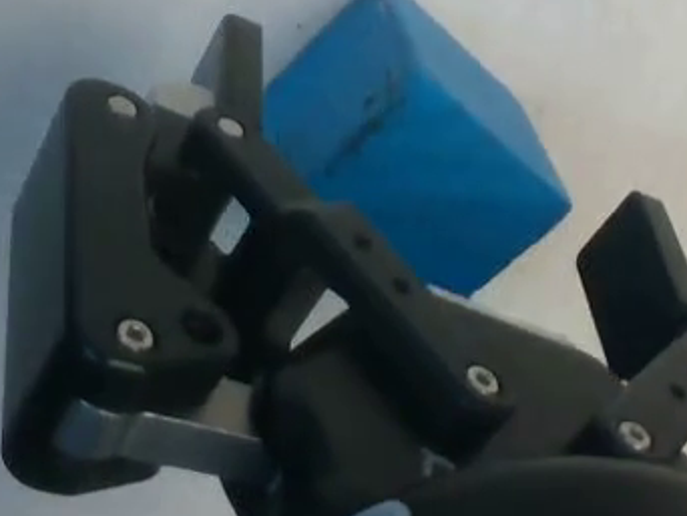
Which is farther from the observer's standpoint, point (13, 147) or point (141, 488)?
point (141, 488)

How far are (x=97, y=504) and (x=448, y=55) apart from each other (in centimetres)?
18.0

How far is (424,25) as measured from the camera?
10.85 inches

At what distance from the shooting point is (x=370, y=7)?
0.901ft

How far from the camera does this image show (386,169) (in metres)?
0.249

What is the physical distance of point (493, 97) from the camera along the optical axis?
0.279m

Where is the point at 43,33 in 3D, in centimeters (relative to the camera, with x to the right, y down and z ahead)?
(-6.9, -5.2, 28.0)

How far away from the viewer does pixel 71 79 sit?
11.30 inches

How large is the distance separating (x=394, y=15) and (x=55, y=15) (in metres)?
0.078

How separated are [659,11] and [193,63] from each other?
110 mm

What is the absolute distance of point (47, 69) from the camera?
0.935 feet

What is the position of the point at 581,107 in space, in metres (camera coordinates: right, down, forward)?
(0.058, -0.037, 0.307)

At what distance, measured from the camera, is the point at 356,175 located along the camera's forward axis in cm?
25.0

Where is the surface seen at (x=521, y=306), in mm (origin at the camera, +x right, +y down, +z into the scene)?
(49, 13, 339)

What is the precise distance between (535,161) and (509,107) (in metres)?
0.028

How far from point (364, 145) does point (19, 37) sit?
0.090 meters

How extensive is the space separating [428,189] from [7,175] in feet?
0.364

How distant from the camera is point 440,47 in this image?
27.3 cm

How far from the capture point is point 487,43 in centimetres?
29.4
